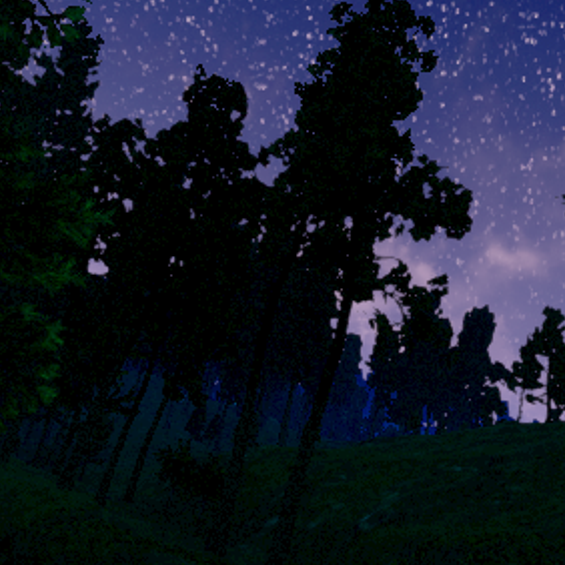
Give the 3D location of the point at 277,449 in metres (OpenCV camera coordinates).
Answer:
(-0.71, 14.59, 64.08)

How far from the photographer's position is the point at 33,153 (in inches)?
149

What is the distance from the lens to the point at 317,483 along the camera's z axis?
5047 cm

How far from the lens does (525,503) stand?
42398 mm

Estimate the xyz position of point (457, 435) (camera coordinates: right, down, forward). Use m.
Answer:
(16.61, 13.70, 67.15)

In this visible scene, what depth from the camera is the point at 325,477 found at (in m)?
51.0

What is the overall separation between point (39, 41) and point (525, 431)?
62.9 m

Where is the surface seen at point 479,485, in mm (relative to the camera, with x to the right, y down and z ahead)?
(12464, 12269, 45508)

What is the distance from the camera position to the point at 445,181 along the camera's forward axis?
1469 inches

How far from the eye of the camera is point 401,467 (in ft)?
174

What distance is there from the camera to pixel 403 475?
51.2 metres

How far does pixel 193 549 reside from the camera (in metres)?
38.7

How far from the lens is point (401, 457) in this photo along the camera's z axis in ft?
189
